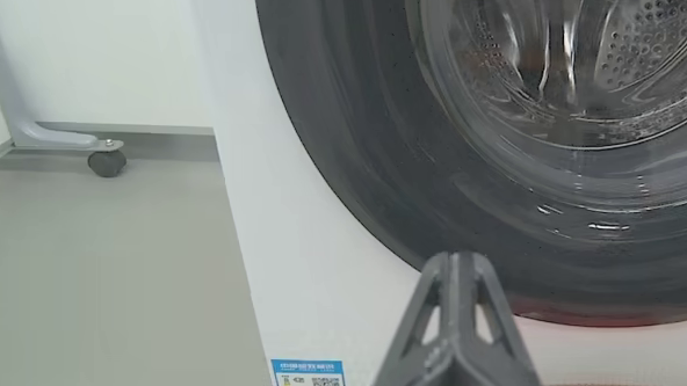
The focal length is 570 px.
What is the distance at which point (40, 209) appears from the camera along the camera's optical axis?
1.189 metres

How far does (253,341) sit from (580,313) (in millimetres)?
504

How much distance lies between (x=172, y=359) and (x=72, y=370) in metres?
0.125

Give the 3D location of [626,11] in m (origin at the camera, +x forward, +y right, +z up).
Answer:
(0.385, 0.199, 0.131)

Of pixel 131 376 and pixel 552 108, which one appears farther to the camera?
pixel 131 376

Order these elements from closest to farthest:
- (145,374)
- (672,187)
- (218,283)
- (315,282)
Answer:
1. (672,187)
2. (315,282)
3. (145,374)
4. (218,283)

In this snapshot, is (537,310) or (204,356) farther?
(204,356)

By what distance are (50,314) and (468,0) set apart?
2.565 ft

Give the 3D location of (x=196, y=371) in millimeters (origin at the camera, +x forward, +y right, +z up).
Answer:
(764, -189, -234)

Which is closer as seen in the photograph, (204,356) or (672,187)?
(672,187)

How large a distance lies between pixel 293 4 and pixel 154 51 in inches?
37.20

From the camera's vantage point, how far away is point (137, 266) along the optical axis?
3.264 ft

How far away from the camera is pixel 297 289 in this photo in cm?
51.5

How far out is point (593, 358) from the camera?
0.495 meters

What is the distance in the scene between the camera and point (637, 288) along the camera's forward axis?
411 millimetres

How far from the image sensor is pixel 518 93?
0.419 metres

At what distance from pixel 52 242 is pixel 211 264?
0.991 feet

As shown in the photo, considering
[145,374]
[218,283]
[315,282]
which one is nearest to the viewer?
[315,282]

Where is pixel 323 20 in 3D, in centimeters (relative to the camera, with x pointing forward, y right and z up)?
(36.9, -1.0, 10.6)

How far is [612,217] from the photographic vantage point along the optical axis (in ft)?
1.353

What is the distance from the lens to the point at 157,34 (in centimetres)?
121.1

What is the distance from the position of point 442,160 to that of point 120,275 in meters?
0.722

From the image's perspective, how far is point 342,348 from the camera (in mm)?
543
